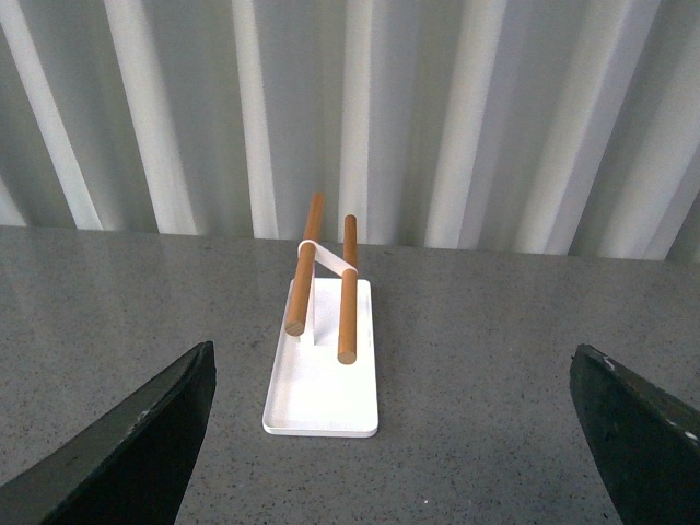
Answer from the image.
Looking through the camera, pixel (94,151) is about 66.2 cm away.
Looking through the camera, pixel (531,290) is about 62.4 cm away.
Looking through the camera, pixel (598,300) is about 60.9 cm away.
Looking through the camera, pixel (684,292) is about 63.9 cm away.
Looking through the camera, pixel (264,411) is about 41.7 cm away.
Looking through the camera, pixel (395,403) is about 43.2 cm away.
Measured point to point, pixel (531,290) and pixel (395,403) are 30.6 cm apart.
Along the camera's viewing axis, pixel (567,25) is 55.1 cm out.
